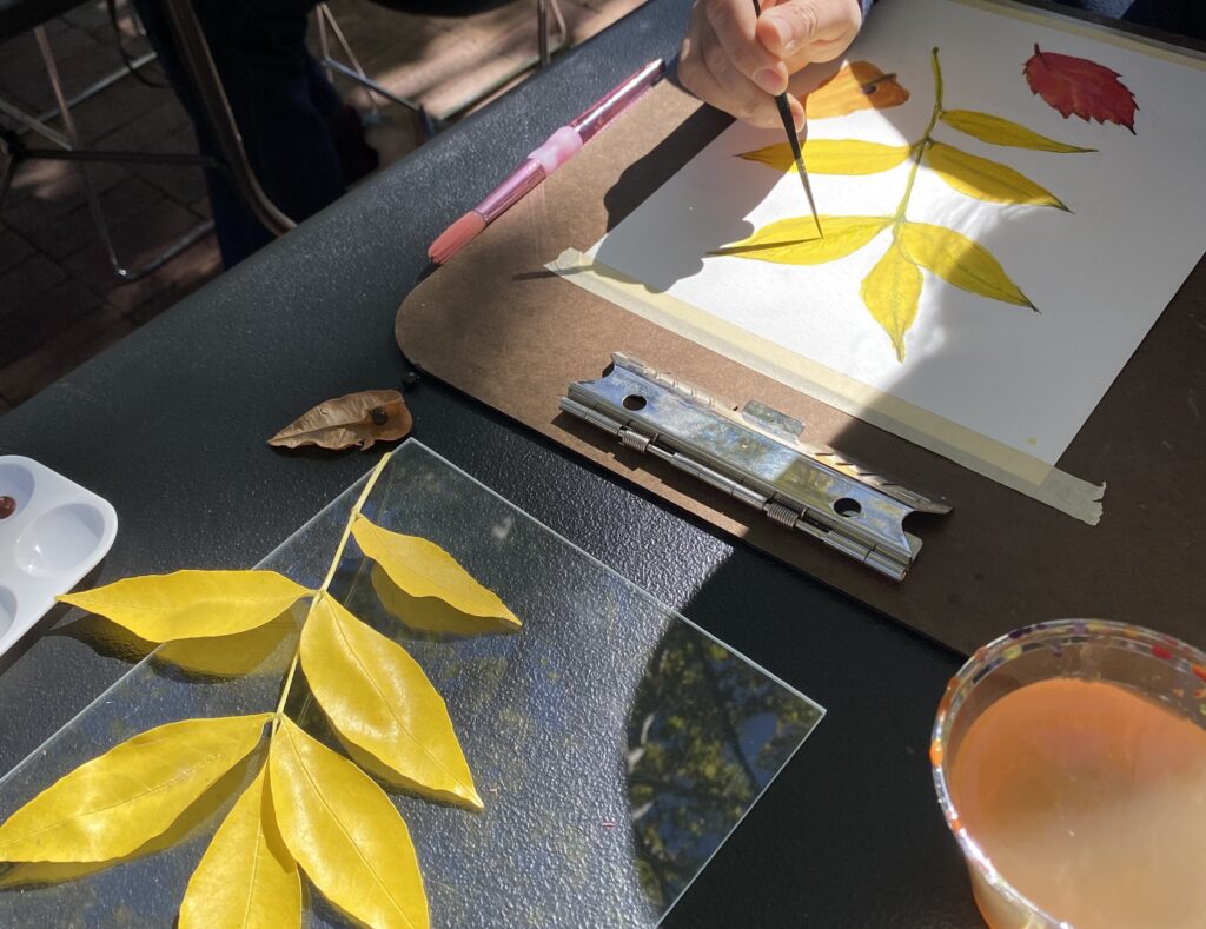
**In terms of distance from the camera, does the pink pen exceed the leaf stem @ [329, 579]? Yes or no?**
Yes

**In terms of distance from the camera, does the point at [769, 717] exceed the masking tape strip @ [841, 389]? Yes or no?**
No

**Please report the distance between the lens and the metal hinge. Report lengths in millimetres.**
About 551 mm

**Could you tell me how far apart the pink pen @ [543, 161] and the leaf stem @ [329, 579] really are (millimetres)?**
About 224 mm

